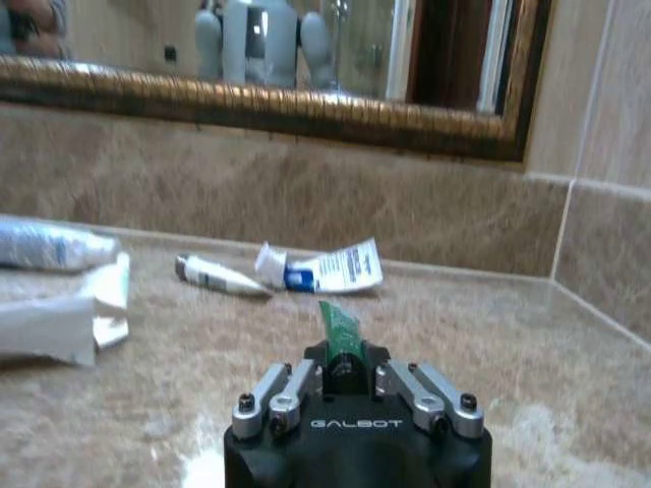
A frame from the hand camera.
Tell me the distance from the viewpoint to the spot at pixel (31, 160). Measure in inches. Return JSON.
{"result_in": 19}
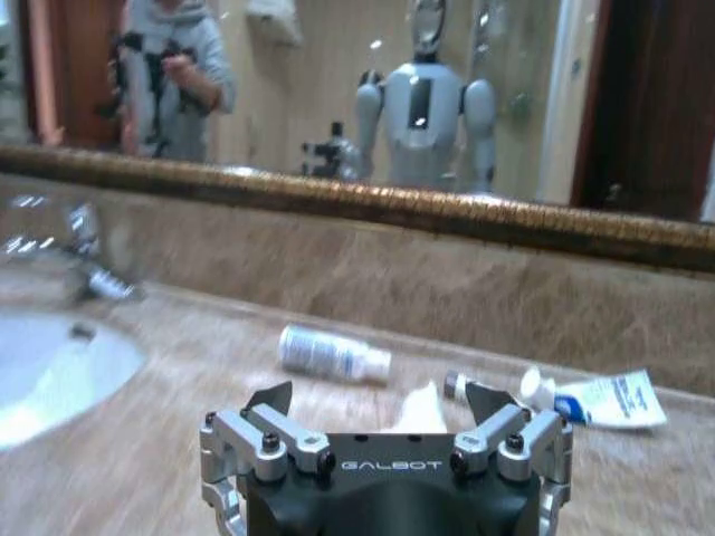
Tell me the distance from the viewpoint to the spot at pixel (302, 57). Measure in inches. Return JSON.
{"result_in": 80}
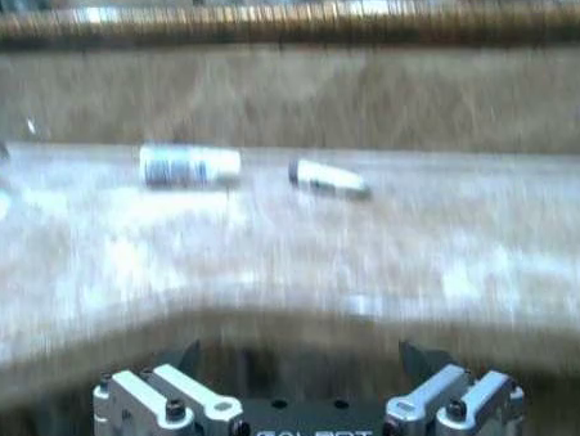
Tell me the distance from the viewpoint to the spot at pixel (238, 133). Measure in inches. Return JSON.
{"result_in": 28}
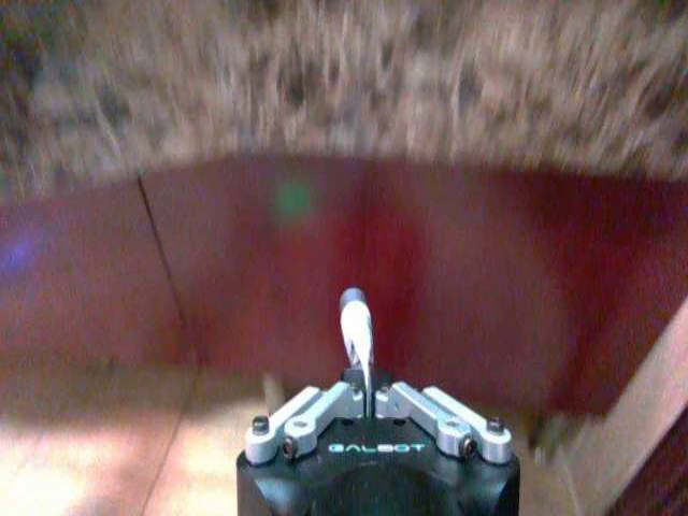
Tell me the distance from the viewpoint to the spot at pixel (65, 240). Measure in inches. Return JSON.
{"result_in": 22}
